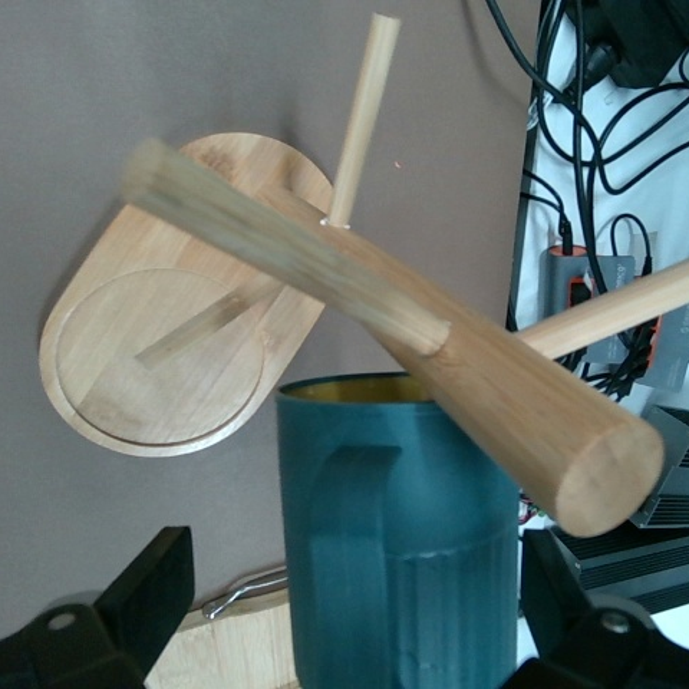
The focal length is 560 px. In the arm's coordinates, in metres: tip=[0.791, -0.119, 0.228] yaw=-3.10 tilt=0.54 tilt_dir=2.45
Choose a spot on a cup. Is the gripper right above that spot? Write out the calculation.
Cup: at (402, 546)
Spot straight below the gripper: (357, 561)
Offset right in the image ≈ 0.007 m
Offset up in the image ≈ 0.019 m
Image right, in the arm's axes = (cos(yaw), sin(yaw)) = (cos(-3.10), sin(-3.10)) = (-0.999, -0.042)
Image up, in the arm's axes = (-sin(yaw), cos(yaw)) = (0.042, -0.999)
Move = offset right · image right + offset up · image up = 0.007 · (-0.999, -0.042) + 0.019 · (0.042, -0.999) = (-0.006, -0.019) m
Target = tip + move = (0.791, -0.119) + (-0.006, -0.019) = (0.785, -0.138) m
Length of the move = √((-0.006)² + (-0.019)²) = 0.01992 m
Lined up (within 0.02 m)? 0.01992 < 0.02, so yes
